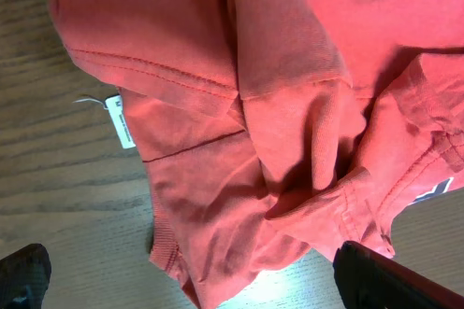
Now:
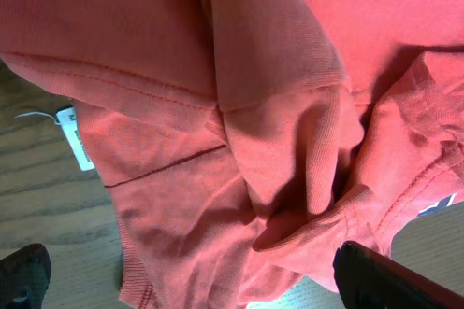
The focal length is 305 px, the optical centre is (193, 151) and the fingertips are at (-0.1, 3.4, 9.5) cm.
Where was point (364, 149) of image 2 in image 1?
[365, 137]
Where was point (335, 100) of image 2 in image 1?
[334, 92]
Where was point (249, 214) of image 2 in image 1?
[262, 190]
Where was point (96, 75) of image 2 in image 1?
[142, 68]
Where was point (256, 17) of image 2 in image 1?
[271, 23]
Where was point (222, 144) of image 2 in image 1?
[241, 129]
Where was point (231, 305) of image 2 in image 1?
[245, 268]
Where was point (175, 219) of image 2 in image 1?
[199, 192]
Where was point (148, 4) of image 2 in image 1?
[185, 12]
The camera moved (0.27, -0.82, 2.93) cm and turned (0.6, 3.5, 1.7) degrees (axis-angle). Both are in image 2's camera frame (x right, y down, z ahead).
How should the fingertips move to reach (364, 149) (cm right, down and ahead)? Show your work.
Match in image 1: (365, 137)
Lens distortion: small
With the camera's turn undone = (365, 137) rotated by (-0.6, -3.5, -1.7) degrees = (341, 136)
Shift in x = 341 - 364 = -23 px
Pixels from centre = 341 - 193 = 148 px
Depth = (focal length × move right - pixels from centre × move ahead) / shift = (305 × 0.27 - 148 × 2.93) / (-23) = (82.35 - 433.64) / (-23) = -351.29 / (-23) = 15.3 cm
Right of the camera = (x - centre x) × depth / focal length = (364 - 193) × 15.3 / 305 = 8.6 cm
Down from the camera = (y - centre y) × depth / focal length = (149 - 151) × 15.3 / 305 = -0.1 cm
Offset = (right, down, depth) - fingertips = (8.6, -0.1, 15.3) - (-0.1, 3.4, 9.5) = (8.7, -3.5, 5.8) cm
Between the fingers? no
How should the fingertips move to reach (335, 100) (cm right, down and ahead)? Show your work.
Match in image 1: (334, 92)
Lens distortion: small
With the camera's turn undone = (334, 92) rotated by (-0.6, -3.5, -1.7) degrees = (310, 93)
Shift in x = 310 - 335 = -25 px
Pixels from centre = 310 - 193 = 117 px
Depth = (focal length × move right - pixels from centre × move ahead) / shift = (305 × 0.27 - 117 × 2.93) / (-25) = (82.35 - 342.81) / (-25) = -260.46 / (-25) = 10.4 cm
Right of the camera = (x - centre x) × depth / focal length = (335 - 193) × 10.4 / 305 = 4.8 cm
Down from the camera = (y - centre y) × depth / focal length = (100 - 151) × 10.4 / 305 = -1.7 cm
Offset = (right, down, depth) - fingertips = (4.8, -1.7, 10.4) - (-0.1, 3.4, 9.5) = (4.9, -5.1, 0.9) cm
Between the fingers? no
